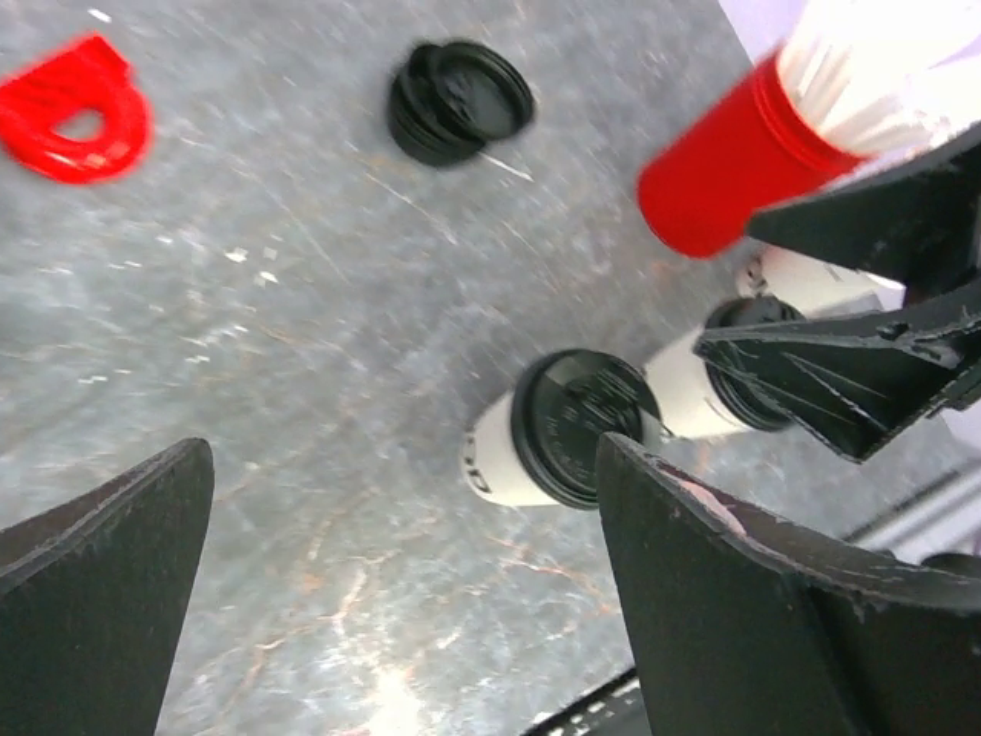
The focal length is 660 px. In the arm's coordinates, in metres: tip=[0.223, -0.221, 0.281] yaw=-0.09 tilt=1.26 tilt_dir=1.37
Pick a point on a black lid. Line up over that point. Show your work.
Black lid: pixel (583, 397)
Spot straight below the gripper: (252, 556)
Error right in the picture ≈ 0.157 m
Error up in the picture ≈ 0.076 m
Picture right, in the arm's axes = (cos(yaw), sin(yaw)) = (cos(-0.09), sin(-0.09)) = (0.996, -0.090)
Picture up, in the arm's axes = (-sin(yaw), cos(yaw)) = (0.090, 0.996)
Move = error right × picture right + error up × picture up = 0.157 × (0.996, -0.090) + 0.076 × (0.090, 0.996) = (0.163, 0.062) m
New position = tip + move = (0.223, -0.221) + (0.163, 0.062) = (0.386, -0.159) m
Length of the move = √(0.163² + 0.062²) = 0.174 m
Already lined up (within 0.02 m)? 0.174 ≥ 0.02, so no
